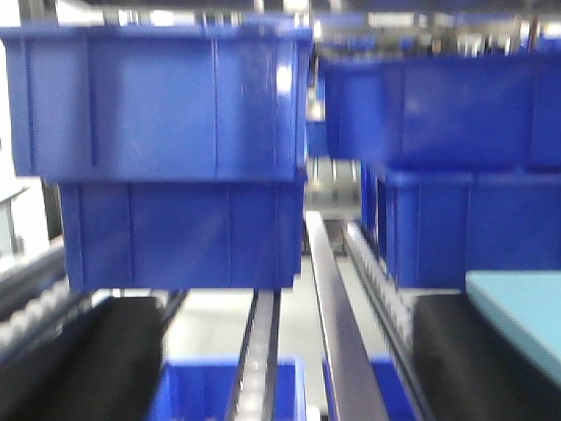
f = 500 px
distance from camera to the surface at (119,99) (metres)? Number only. 0.556
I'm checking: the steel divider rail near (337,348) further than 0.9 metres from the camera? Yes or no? no
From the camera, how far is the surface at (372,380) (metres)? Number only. 0.499
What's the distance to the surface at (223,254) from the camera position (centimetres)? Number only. 66.6
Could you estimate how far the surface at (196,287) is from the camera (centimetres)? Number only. 68.0
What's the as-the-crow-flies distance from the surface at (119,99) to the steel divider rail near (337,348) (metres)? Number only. 0.374
